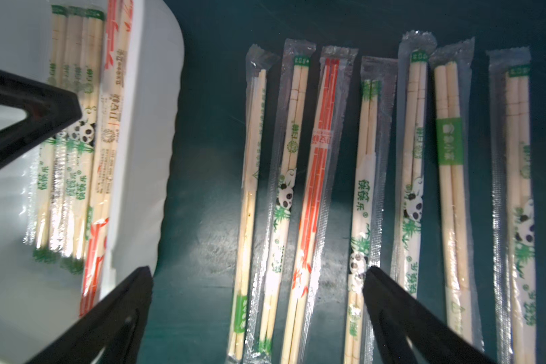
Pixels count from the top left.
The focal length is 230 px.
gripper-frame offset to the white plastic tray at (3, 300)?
0.186 meters to the left, 0.076 meters down and 0.042 meters forward
